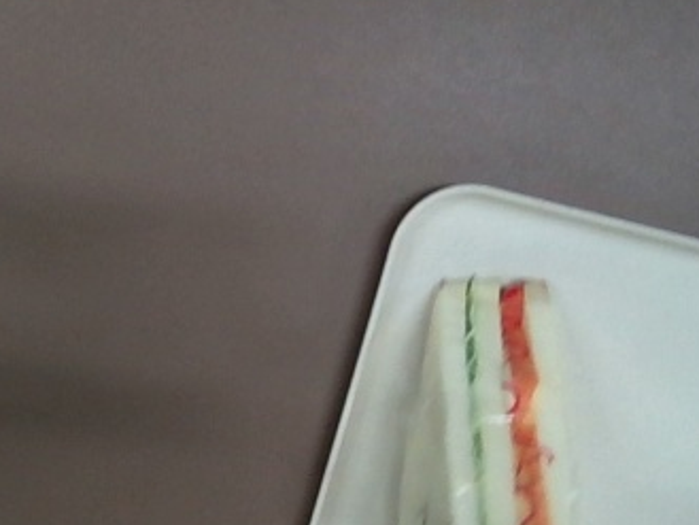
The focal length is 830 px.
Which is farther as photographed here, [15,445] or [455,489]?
[15,445]

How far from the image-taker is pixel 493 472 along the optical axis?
0.320m

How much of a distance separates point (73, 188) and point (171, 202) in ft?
0.150

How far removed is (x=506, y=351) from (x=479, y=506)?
7.4 centimetres

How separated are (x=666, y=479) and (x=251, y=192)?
23.9 cm

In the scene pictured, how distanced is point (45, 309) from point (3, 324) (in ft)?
0.074

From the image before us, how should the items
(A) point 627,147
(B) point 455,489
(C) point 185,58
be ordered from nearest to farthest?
(B) point 455,489 < (C) point 185,58 < (A) point 627,147

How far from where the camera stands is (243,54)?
367 mm

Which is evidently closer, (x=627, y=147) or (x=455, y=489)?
(x=455, y=489)

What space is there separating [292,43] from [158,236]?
104mm

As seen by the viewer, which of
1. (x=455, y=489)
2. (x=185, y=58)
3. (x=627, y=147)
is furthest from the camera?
(x=627, y=147)

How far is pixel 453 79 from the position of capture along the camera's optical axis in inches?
14.82

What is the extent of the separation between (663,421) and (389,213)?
163 millimetres

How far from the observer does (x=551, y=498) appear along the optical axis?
31.6 cm

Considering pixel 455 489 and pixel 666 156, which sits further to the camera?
pixel 666 156

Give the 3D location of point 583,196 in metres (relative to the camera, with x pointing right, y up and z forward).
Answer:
(0.102, 0.028, 0.389)

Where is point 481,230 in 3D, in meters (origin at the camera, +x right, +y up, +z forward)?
(0.057, 0.014, 0.385)

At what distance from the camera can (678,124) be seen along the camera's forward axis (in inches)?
15.28

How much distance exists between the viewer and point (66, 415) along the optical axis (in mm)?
384

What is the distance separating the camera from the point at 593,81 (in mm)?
382

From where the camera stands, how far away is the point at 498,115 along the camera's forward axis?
14.99 inches

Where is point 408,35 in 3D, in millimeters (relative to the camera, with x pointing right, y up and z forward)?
(24, 98, 372)

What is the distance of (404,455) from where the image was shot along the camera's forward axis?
392mm
